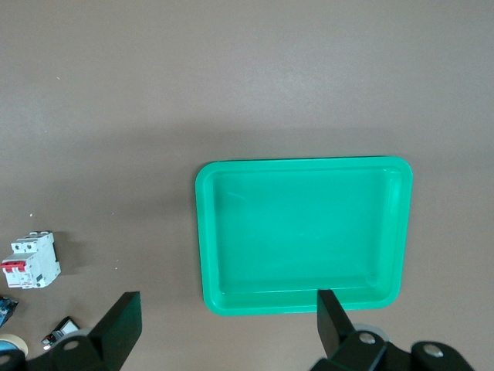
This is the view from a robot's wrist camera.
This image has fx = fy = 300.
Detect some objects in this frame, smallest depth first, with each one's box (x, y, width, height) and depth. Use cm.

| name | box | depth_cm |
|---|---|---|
| white circuit breaker | [1, 231, 60, 58] | 44.0 |
| green plastic tray | [196, 157, 216, 158] | 49.8 |

